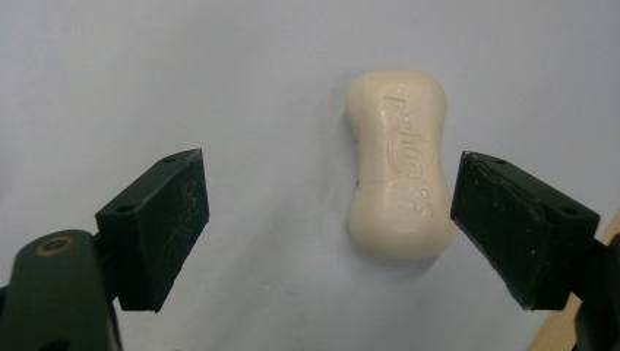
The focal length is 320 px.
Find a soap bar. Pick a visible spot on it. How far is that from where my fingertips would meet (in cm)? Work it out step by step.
Where the fingertips would meet: at (324, 161), depth: about 10.8 cm
Soap bar: at (398, 165), depth: about 14.4 cm
Ahead = object depth - fingertip depth = 14.4 - 10.8 = 3.6 cm
Right of the fingertips: about 3.5 cm
Down from the fingertips: about 0.0 cm
Straight-line distance = sqrt(ahead^2 + right^2 + down^2) = sqrt(3.6^2 + 3.5^2 + 0.0^2) = 5.0 cm
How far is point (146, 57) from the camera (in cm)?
18.4
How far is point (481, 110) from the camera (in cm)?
18.5
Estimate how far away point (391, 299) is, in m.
0.163
